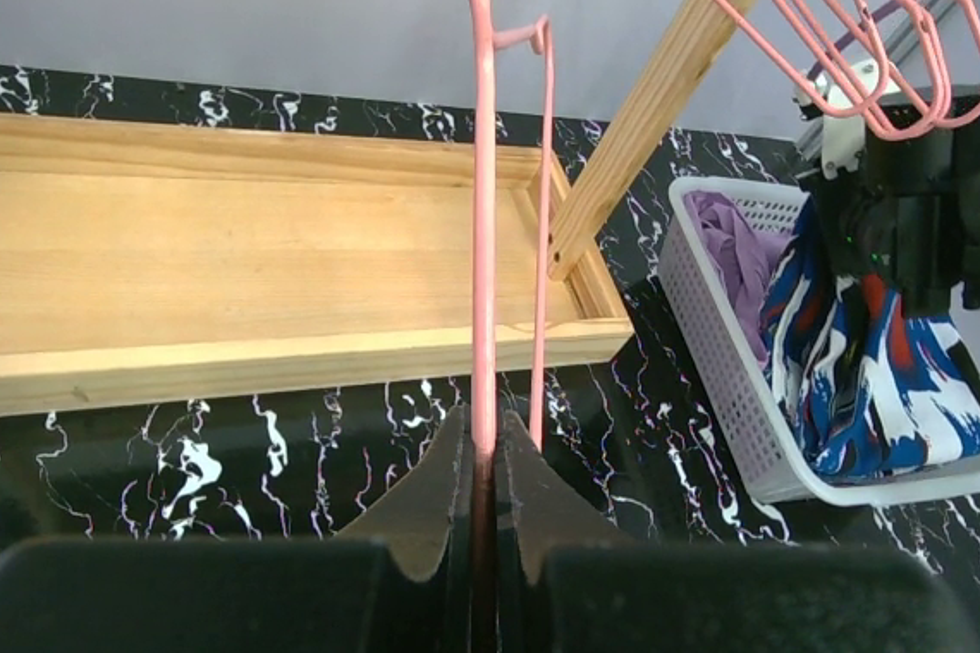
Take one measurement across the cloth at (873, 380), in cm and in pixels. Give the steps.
Actual size ≈ 21.7 cm
Edge pixels: (796, 225), (918, 468)
Apparent size = √((918 - 796)² + (468 - 225)²) = 272 px
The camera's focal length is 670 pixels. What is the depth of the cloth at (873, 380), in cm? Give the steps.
Depth = focal length · actual size / apparent size = 670 · 21.7 / 272 = 53.5 cm
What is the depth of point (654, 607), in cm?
3.2
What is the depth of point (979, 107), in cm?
35.8
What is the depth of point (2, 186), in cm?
52.4
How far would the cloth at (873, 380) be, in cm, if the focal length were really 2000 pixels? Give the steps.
Depth = focal length · actual size / apparent size = 2000 · 21.7 / 272 = 159.6 cm
